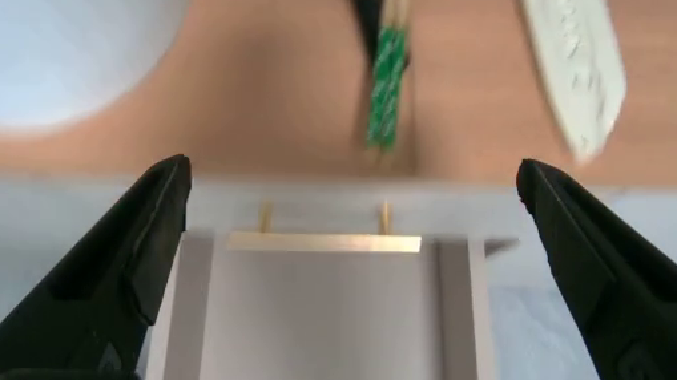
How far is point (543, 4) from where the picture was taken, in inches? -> It's roughly 9.6in from the lens.
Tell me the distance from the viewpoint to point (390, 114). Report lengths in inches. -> About 8.6in.
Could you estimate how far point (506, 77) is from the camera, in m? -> Roughly 0.238m from the viewpoint.
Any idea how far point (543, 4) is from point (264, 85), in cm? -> My estimate is 16.1cm.
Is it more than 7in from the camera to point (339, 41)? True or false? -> True.
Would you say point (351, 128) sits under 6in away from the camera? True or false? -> False.
